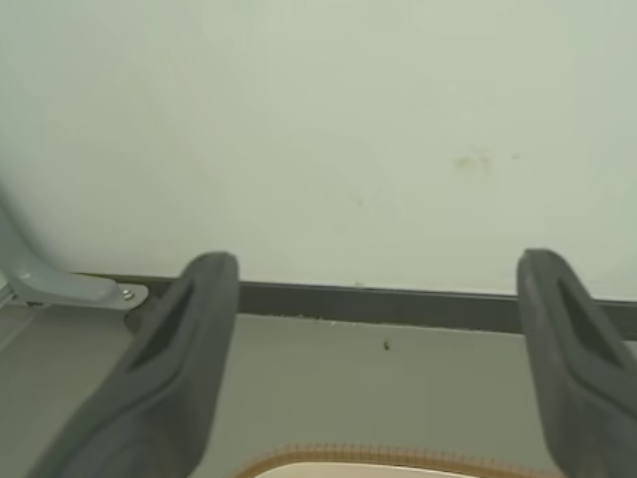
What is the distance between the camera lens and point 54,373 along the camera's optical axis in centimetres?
89.5

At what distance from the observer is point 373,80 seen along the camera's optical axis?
2.039 feet

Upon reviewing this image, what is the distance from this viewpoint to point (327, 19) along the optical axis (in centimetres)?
60.8

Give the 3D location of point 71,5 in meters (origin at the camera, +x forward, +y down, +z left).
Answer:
(0.713, -0.228, 0.237)

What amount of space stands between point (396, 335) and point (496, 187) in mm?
220

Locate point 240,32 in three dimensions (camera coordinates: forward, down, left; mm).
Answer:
(651, -188, 68)

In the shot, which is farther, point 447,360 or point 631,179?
point 447,360

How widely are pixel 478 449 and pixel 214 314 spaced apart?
56.7cm

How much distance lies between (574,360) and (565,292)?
1.5 centimetres

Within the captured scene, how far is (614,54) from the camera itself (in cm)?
51.7

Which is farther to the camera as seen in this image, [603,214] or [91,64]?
[91,64]

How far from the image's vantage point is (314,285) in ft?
2.640

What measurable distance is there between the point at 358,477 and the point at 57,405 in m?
0.488

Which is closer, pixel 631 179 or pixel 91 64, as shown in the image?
pixel 631 179

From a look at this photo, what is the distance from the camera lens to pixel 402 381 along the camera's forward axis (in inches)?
27.91

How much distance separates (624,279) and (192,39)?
466 mm

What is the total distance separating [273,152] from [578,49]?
1.041ft

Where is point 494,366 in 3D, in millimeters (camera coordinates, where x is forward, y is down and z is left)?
(687, 128, -179)

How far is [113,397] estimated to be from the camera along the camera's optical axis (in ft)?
0.277

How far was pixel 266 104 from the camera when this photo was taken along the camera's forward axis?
687mm

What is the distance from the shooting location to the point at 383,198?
2.276 ft
